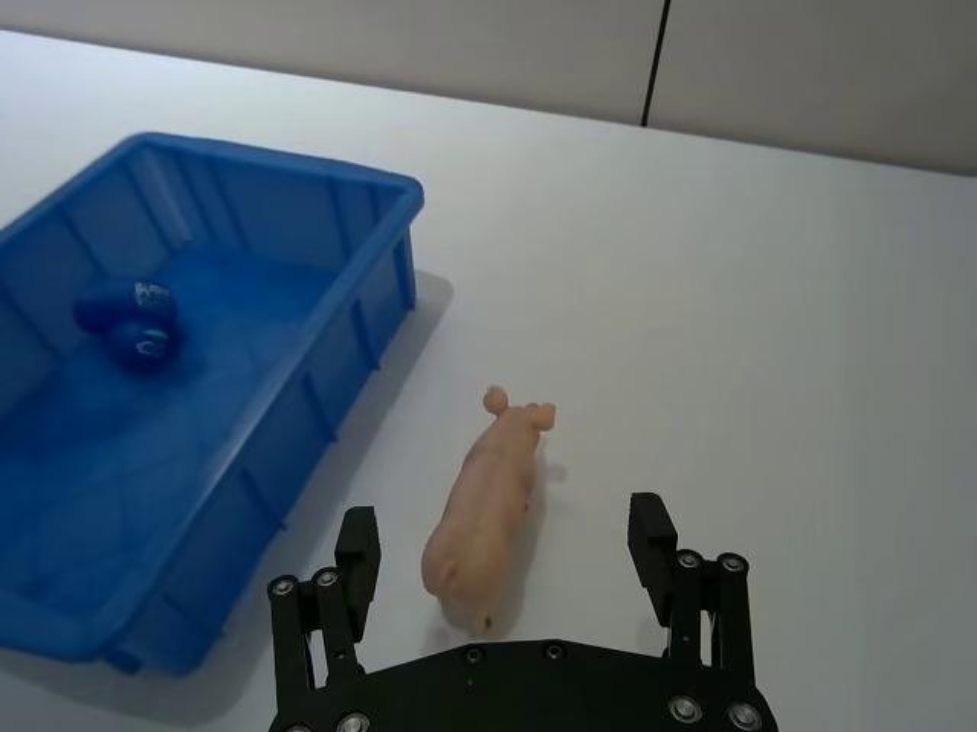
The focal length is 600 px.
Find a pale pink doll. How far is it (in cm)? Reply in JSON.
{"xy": [486, 505], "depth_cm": 21.4}
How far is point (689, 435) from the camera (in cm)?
28.9
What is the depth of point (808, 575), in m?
0.24
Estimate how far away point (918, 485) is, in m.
0.27
